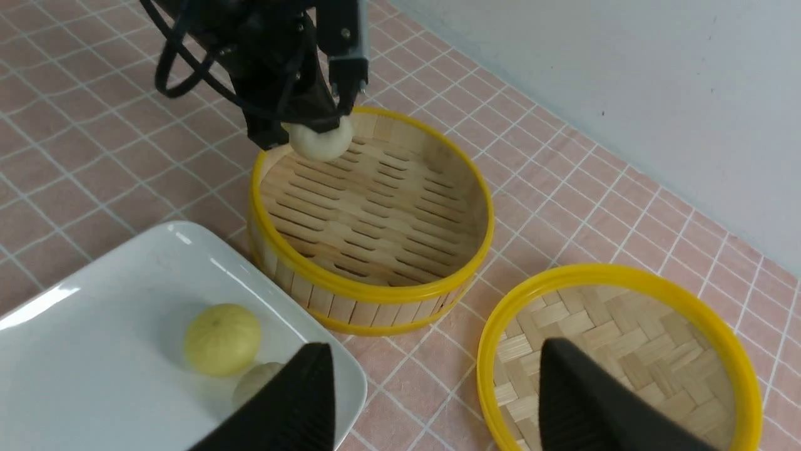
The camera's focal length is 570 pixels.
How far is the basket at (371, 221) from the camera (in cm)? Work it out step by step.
Actual size ~ 22.5 cm
Opposite edges: (267, 275), (479, 174)
Size in the image = sqrt((479 - 267)**2 + (275 - 174)**2) = 235 px
Depth = focal length * actual size / size in the image = 570 * 22.5 / 235 = 54.6 cm
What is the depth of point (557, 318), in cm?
52.9
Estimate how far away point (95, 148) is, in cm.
54.7
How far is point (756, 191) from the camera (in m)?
0.665
